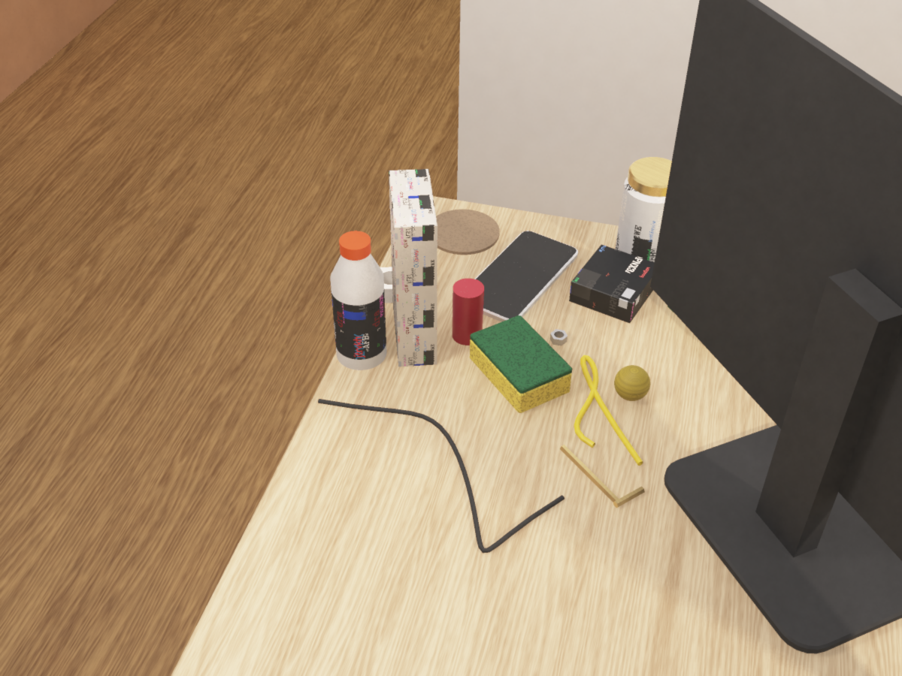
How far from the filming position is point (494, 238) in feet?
4.230

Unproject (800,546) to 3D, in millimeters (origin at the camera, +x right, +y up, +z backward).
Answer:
(299, -179, -932)

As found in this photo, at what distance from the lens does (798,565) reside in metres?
0.934

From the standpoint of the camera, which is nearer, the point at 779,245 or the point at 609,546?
the point at 779,245

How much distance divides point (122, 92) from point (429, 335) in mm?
2589

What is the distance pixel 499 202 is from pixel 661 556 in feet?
2.668

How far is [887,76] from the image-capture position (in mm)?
1373

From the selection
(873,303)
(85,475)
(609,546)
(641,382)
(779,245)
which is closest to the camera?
(873,303)

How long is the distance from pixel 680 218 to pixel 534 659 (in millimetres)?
421

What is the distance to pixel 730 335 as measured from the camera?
0.986 metres

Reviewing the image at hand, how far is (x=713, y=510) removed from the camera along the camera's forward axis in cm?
97.8

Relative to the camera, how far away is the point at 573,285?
46.93 inches

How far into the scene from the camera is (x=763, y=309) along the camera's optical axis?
929mm

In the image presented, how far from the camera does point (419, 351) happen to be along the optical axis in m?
1.116

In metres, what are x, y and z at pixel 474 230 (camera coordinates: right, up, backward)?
(0.028, 0.128, -1.300)

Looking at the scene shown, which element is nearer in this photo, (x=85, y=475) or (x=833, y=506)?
(x=833, y=506)

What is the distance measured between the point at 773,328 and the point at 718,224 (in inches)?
4.11
